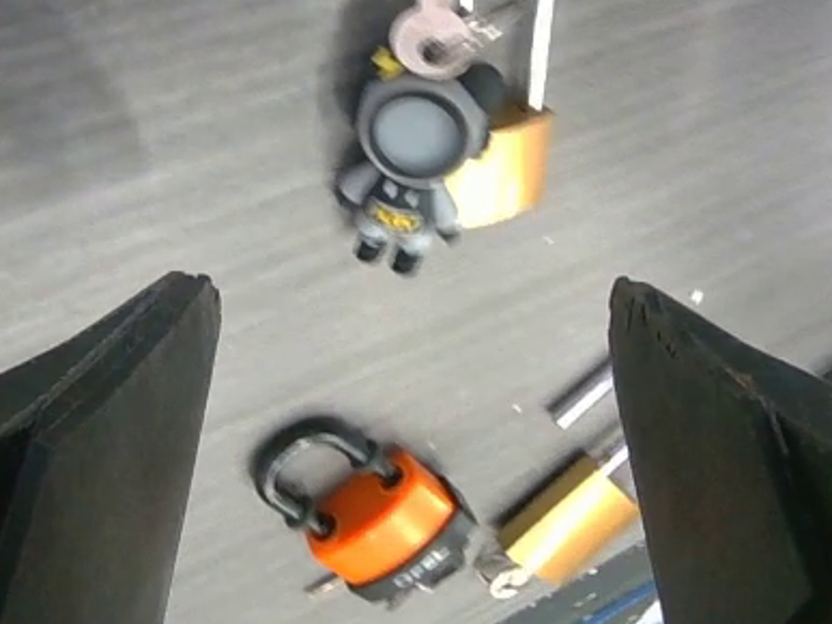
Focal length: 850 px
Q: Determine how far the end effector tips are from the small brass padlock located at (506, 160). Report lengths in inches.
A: roughly 2.4 inches
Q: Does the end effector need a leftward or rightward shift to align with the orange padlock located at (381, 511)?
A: left
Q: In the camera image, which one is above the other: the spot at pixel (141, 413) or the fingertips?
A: the fingertips
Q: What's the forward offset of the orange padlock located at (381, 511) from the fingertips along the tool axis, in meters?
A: roughly 0.008 meters
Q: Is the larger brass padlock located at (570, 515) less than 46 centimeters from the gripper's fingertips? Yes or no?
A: yes
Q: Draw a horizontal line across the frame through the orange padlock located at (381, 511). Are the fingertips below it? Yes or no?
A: no
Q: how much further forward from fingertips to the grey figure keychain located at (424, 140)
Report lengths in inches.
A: roughly 1.6 inches
